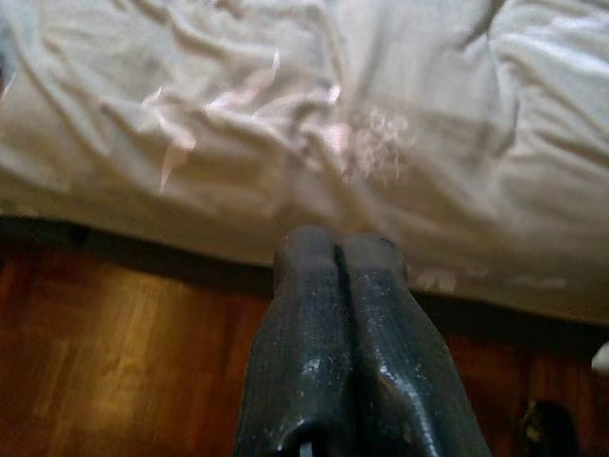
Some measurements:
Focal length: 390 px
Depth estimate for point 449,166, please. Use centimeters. Approx. 28.6 cm
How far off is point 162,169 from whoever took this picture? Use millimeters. Approx. 316 mm
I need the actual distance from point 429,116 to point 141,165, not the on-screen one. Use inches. Approx. 9.2 in
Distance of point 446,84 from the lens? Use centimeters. Approx. 29.7 cm
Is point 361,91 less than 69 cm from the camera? Yes
